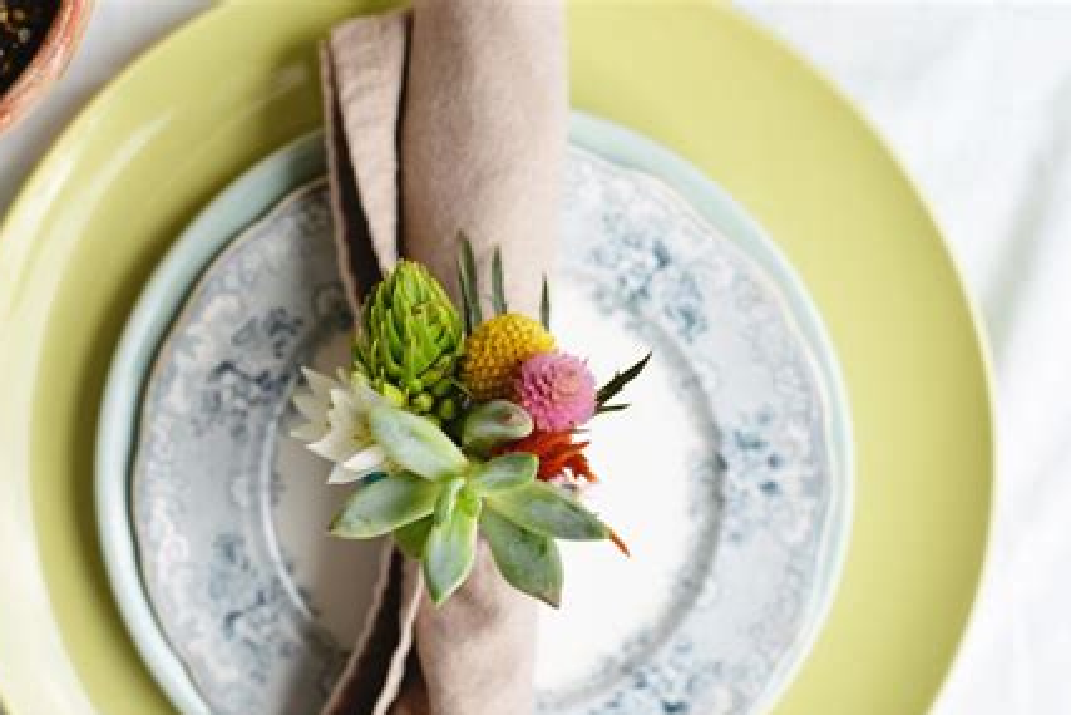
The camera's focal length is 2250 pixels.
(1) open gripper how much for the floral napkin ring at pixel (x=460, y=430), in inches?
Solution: Roughly 3.8 in.
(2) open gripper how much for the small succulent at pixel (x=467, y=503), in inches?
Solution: Roughly 2.5 in.
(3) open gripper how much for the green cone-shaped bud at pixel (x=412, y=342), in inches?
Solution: Roughly 1.2 in.
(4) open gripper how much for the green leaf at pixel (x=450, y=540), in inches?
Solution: Roughly 0.5 in.
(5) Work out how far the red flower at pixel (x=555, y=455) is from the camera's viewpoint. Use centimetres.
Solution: It's 61.7 cm away.
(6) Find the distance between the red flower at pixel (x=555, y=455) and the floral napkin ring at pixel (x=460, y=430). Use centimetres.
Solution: roughly 3.2 cm
